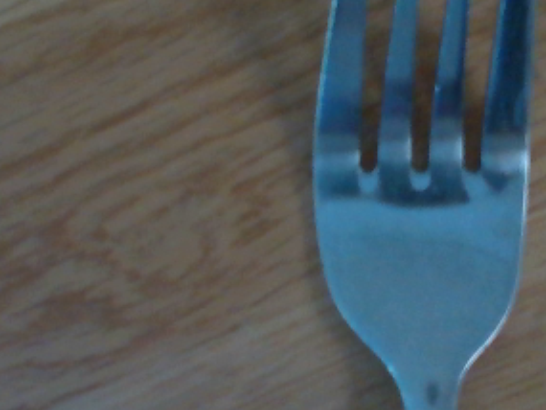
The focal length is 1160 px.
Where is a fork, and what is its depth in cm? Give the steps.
Position in the image: (418, 248)
Edges: (318, 239), (521, 247)
Span in pixels = sqrt((521 - 318)^2 + (247 - 239)^2) = 203 px
Real span: about 2.6 cm
Depth = focal length * real span / span in pixels = 1160 * 2.6 / 203 = 14.9 cm
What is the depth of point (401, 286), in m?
0.15
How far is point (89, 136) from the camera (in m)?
0.15
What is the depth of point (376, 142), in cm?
15.3
